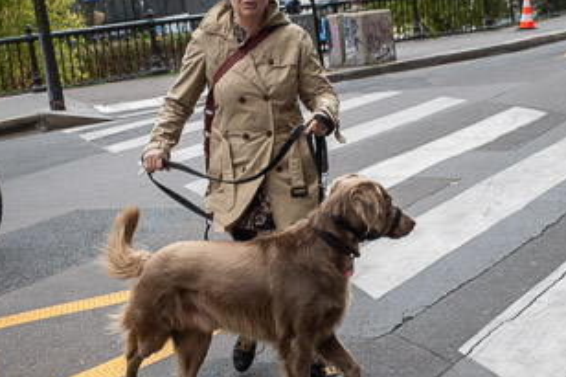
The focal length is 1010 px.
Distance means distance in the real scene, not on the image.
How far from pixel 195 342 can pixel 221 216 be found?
628 millimetres

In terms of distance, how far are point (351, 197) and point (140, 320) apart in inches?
43.6

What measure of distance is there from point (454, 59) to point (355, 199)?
15.6 metres

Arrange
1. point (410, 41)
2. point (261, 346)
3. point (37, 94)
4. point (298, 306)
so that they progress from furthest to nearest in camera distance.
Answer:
point (410, 41) → point (37, 94) → point (261, 346) → point (298, 306)

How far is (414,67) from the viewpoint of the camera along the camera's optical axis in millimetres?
18561

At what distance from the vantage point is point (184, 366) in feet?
15.1

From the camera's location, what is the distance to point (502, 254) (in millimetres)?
6971

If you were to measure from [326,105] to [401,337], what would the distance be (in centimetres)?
162

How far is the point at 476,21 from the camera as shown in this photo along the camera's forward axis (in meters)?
27.5

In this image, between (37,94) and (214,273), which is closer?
(214,273)

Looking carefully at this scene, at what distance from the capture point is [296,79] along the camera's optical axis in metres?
4.79

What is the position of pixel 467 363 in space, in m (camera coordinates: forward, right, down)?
(5.20, 0.94, 0.89)

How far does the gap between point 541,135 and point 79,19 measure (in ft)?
97.2

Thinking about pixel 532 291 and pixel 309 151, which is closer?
pixel 309 151

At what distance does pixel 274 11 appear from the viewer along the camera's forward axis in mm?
4766

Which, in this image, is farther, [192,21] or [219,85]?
[192,21]

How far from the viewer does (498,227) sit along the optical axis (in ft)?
24.9

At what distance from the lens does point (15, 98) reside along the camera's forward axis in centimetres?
1760

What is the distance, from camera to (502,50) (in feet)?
66.7

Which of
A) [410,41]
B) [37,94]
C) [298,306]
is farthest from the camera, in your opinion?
[410,41]

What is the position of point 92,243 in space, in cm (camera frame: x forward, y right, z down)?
(805, -152, 44)

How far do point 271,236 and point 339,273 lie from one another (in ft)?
1.15

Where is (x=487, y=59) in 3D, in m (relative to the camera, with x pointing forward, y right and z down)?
(18.97, 3.81, -2.40)
